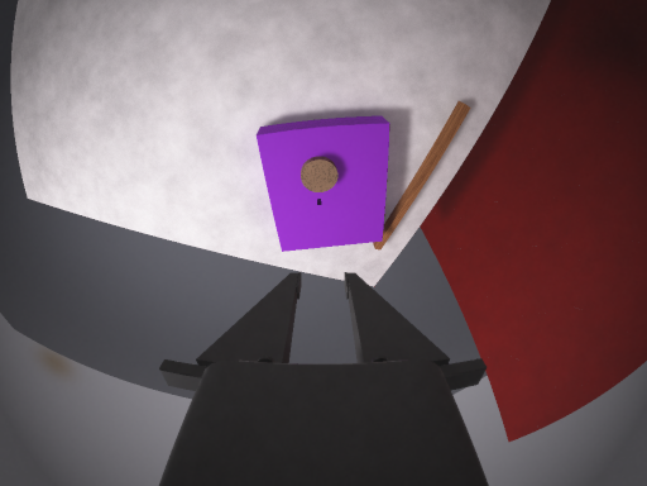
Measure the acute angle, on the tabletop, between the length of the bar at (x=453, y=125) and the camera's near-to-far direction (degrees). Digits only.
26
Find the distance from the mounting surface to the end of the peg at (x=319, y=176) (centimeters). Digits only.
1.2
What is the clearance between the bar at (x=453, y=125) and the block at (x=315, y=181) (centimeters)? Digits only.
0.9
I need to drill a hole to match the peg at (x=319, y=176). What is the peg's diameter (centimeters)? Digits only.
5.0
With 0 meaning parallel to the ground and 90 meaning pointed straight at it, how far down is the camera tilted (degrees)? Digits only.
48
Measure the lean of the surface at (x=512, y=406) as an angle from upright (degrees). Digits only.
0
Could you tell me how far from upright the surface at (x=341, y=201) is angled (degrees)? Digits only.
90
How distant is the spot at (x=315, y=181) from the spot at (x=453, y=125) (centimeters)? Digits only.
22.3
